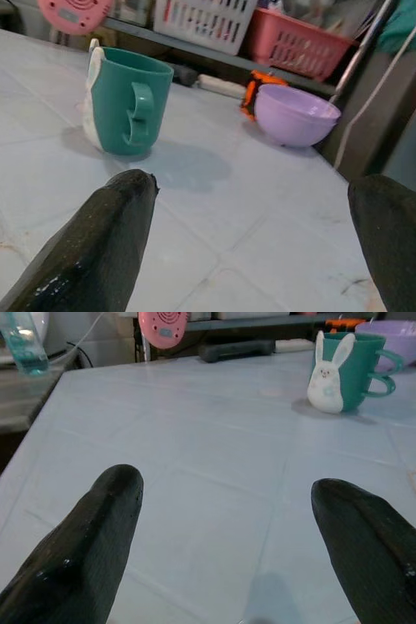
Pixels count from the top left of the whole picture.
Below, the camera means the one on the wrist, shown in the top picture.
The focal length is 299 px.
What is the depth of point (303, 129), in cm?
47.4
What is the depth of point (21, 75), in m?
0.433
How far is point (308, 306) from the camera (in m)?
0.212
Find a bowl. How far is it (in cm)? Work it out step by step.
Position in the image: (295, 115)
Edges: (255, 105), (330, 130)
Size in pixels = sqrt((330 - 255)^2 + (130 - 105)^2) = 79 px
Physical size ≈ 13.3 cm
Distance = focal length * physical size / size in pixels = 299 * 13.3 / 79 = 50.3 cm
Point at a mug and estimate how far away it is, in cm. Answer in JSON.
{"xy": [126, 102], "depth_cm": 27.7}
